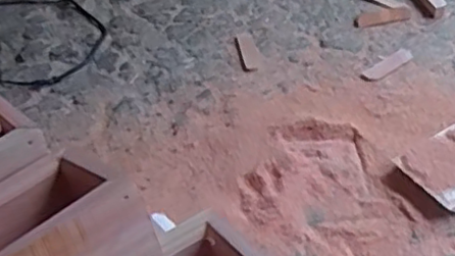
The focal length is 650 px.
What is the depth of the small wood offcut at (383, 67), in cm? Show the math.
Opposite edges: (364, 80), (411, 51)
Real size ≈ 9.7 cm
Size in pixels = sqrt((411 - 364)^2 + (80 - 51)^2) = 55 px
Depth = focal length * real size / size in pixels = 650 * 9.7 / 55 = 114.6 cm
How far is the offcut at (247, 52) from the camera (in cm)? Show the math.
Opposite edges: (243, 33), (253, 71)
Real size ≈ 7.3 cm
Size in pixels = sqrt((253 - 243)^2 + (71 - 33)^2) = 39 px
Depth = focal length * real size / size in pixels = 650 * 7.3 / 39 = 121.7 cm
